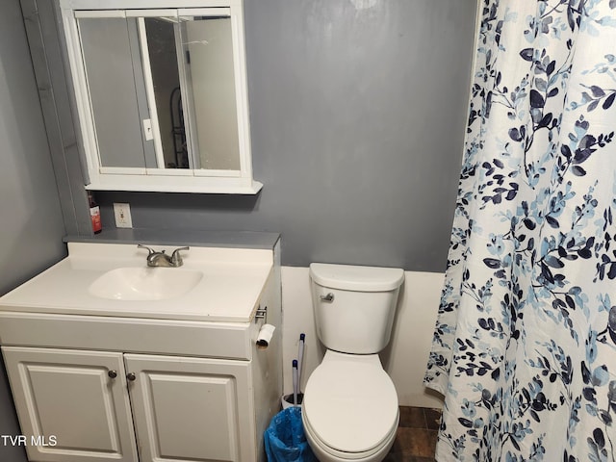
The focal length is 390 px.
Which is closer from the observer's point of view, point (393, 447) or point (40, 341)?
point (40, 341)

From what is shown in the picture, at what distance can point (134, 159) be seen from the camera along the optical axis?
1.77 metres

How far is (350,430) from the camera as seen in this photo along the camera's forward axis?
1.35 m

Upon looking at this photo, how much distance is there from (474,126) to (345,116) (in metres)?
0.52

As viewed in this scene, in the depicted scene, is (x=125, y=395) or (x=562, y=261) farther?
(x=125, y=395)

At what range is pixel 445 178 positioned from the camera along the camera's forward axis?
1716 millimetres

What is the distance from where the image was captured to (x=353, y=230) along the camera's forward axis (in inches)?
71.6

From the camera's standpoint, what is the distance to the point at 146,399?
1438 millimetres

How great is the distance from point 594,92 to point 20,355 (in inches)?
73.7

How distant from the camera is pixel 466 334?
1.32m

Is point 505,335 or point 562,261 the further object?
point 505,335

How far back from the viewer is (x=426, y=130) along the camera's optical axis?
1671mm

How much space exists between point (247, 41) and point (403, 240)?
3.60ft

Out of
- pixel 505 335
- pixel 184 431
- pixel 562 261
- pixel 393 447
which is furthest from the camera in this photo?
pixel 393 447

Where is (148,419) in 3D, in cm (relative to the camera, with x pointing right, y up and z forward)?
(-60, -70, 146)

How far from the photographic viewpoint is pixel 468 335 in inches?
51.6

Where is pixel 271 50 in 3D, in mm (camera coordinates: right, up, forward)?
(-151, 754, 1632)

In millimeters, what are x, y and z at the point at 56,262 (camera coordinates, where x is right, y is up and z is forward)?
(-1114, -138, 1729)

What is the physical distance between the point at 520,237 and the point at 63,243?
183 centimetres

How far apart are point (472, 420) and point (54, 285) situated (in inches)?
64.7

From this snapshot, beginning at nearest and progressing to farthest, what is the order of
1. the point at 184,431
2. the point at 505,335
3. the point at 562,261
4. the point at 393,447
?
the point at 562,261, the point at 505,335, the point at 184,431, the point at 393,447

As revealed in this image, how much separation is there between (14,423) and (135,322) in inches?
28.3

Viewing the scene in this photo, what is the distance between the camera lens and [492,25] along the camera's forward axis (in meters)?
1.31
